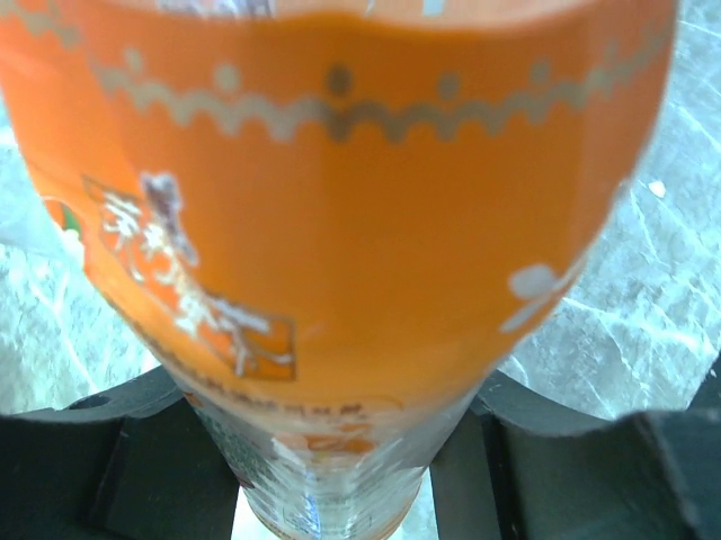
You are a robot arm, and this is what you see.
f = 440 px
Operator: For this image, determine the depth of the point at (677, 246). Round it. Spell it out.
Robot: Twenty-six centimetres.
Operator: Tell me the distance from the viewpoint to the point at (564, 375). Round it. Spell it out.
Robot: Twenty-five centimetres.
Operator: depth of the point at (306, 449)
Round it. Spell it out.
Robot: Seven centimetres.
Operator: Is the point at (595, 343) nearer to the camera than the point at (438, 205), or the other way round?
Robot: The point at (438, 205).
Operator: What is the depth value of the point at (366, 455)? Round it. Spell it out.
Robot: Seven centimetres.
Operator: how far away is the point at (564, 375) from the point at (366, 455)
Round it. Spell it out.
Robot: Twenty-two centimetres.
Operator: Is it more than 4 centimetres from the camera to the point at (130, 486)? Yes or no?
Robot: Yes.
